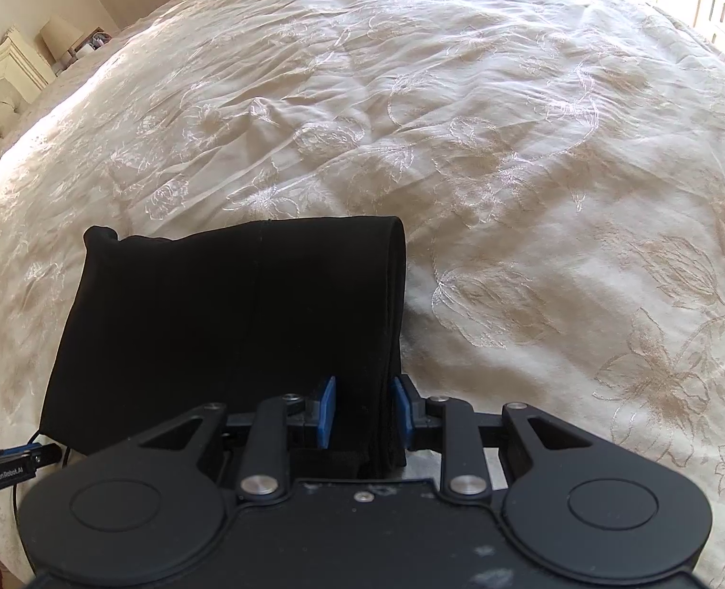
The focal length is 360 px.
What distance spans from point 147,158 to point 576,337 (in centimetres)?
42.2

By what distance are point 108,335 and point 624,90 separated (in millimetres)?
434

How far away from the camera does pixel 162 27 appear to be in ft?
2.231

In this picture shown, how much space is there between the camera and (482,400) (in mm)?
159

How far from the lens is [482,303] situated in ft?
0.577

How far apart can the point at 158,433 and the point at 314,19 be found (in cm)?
50.1

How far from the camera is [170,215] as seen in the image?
0.267 m

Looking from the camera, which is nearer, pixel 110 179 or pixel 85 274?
pixel 85 274

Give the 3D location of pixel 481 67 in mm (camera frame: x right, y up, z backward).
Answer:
(98, 191, -243)

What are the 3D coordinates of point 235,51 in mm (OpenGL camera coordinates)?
(-173, 328, -378)

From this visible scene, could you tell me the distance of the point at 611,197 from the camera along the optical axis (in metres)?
0.171

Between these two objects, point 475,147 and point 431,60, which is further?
point 431,60

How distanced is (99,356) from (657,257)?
1.131 ft

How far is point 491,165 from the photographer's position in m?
0.199

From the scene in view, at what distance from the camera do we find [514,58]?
240 mm

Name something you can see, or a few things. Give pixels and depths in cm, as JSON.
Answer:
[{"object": "black pants", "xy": [222, 326], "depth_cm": 16.5}]

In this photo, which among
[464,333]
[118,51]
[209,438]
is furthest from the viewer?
[118,51]

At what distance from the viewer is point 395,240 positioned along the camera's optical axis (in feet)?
0.501
